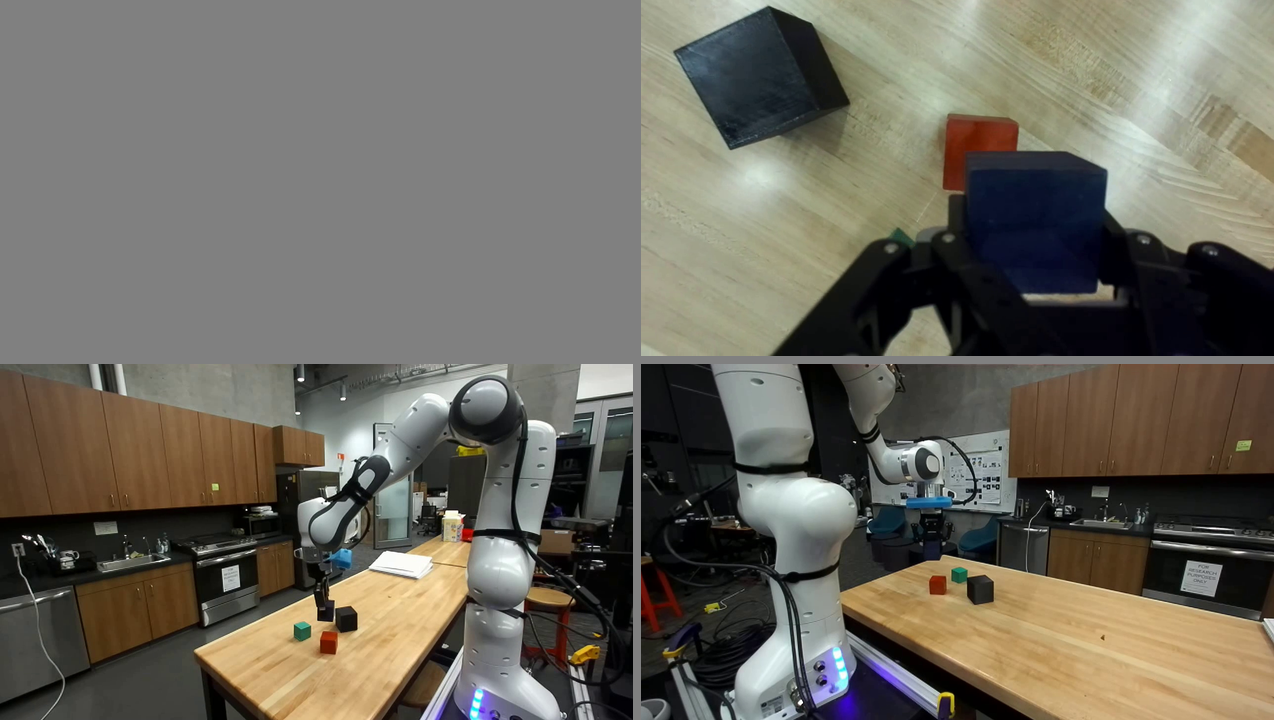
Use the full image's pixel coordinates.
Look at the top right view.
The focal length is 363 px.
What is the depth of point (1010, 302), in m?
0.086
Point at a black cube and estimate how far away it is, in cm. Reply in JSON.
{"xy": [750, 79], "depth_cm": 22.8}
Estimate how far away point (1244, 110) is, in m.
0.294
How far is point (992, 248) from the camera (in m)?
0.145
